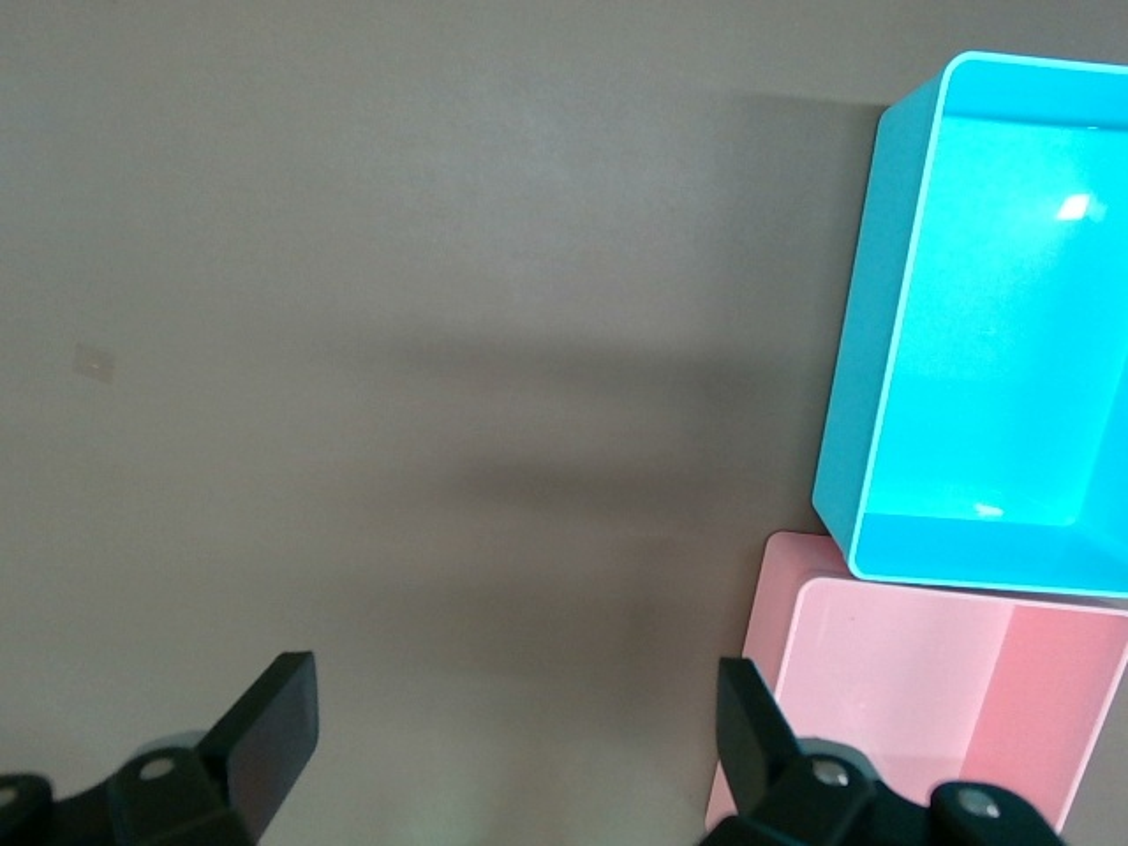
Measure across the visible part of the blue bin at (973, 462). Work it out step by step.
Actual size ≈ 32.5 cm
Opposite edges: (971, 53), (971, 586)
Size in pixels = 586 - 53 = 533 px
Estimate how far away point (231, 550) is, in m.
0.548
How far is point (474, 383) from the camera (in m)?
0.517
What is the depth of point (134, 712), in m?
0.585
